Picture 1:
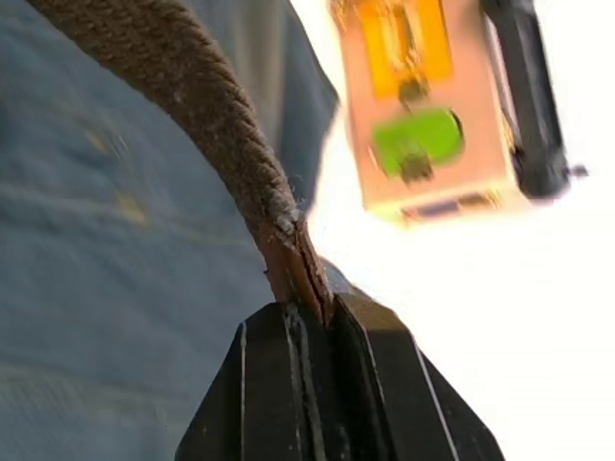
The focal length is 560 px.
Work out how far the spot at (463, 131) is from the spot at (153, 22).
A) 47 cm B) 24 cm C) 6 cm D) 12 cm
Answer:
A
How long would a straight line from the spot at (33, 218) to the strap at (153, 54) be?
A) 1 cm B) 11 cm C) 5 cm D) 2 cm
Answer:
B
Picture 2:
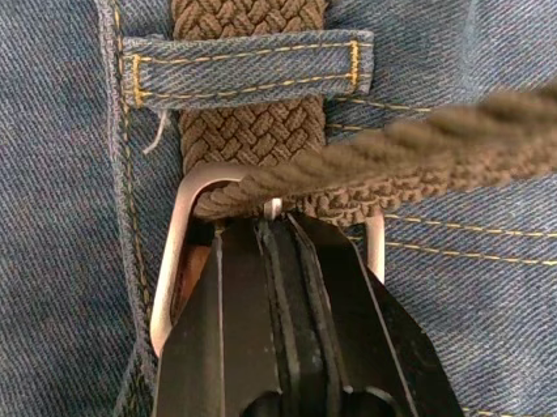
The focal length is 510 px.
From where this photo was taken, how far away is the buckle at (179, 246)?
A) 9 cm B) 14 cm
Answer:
A
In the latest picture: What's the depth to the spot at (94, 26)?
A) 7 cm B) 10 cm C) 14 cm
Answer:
B
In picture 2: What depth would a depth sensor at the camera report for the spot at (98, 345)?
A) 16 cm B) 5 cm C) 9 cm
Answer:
C
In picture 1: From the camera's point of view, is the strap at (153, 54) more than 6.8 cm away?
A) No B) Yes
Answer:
B
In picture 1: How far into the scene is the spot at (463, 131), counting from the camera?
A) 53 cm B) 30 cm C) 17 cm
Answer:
A
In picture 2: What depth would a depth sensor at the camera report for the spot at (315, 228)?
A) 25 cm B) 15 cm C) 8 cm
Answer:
C
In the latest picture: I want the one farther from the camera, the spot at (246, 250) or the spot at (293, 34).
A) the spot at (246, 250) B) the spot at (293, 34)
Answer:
B
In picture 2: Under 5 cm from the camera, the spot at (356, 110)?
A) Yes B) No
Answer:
B
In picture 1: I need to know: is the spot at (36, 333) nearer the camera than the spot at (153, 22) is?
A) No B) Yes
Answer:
A
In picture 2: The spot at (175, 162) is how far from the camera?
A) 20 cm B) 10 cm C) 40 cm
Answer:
B
